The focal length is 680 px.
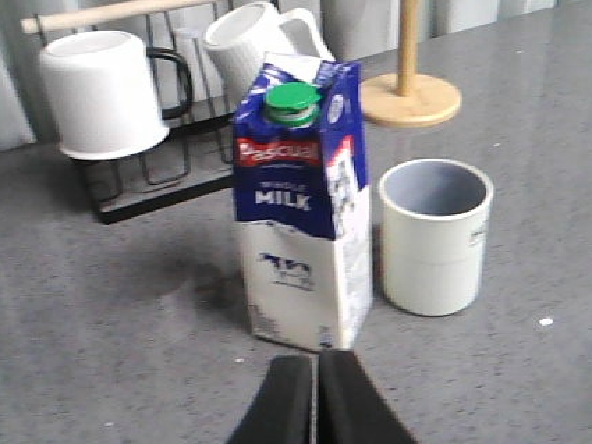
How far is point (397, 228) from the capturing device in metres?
0.48

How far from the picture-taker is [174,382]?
48.7 centimetres

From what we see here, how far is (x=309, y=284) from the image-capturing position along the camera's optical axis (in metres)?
0.46

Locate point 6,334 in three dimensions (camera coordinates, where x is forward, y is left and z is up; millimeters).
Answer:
(539, 221, -86)

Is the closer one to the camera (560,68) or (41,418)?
(41,418)

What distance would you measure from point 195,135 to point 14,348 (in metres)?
0.33

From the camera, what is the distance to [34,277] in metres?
0.59

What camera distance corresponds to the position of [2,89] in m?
0.76

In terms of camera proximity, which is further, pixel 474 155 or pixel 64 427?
pixel 474 155

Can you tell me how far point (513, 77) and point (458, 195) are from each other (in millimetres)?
375

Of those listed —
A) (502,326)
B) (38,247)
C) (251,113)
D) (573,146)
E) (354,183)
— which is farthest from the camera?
(573,146)

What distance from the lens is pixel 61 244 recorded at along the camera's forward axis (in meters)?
0.63

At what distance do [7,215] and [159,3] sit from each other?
0.25m

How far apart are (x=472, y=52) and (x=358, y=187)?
0.53 meters

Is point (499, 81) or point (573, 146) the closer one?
point (573, 146)

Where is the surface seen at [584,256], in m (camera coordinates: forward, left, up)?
(0.549, -0.236, -0.028)

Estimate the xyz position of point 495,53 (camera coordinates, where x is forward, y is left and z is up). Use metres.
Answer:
(0.892, -0.263, 0.222)

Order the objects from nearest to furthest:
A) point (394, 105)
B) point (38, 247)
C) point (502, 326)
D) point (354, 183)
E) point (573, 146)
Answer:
1. point (354, 183)
2. point (502, 326)
3. point (38, 247)
4. point (573, 146)
5. point (394, 105)

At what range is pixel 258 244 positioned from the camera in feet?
1.51

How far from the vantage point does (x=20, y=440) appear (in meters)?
0.46

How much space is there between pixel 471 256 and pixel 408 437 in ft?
1.37

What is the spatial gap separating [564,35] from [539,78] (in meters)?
0.14

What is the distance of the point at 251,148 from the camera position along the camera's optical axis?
16.40 inches
